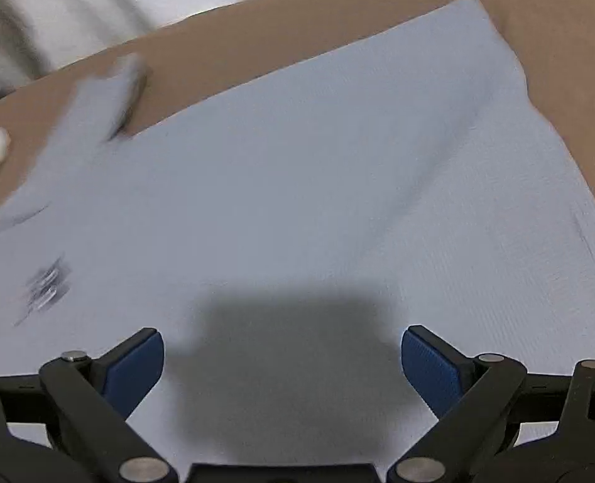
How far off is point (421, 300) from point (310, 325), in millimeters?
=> Straight line: 67 mm.
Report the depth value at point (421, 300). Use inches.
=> That's 10.1 in.
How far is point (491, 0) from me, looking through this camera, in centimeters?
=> About 34.9 cm from the camera.
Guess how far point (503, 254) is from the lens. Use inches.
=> That's 9.8 in.
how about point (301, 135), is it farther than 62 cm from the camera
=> no
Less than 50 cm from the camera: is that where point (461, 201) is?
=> yes
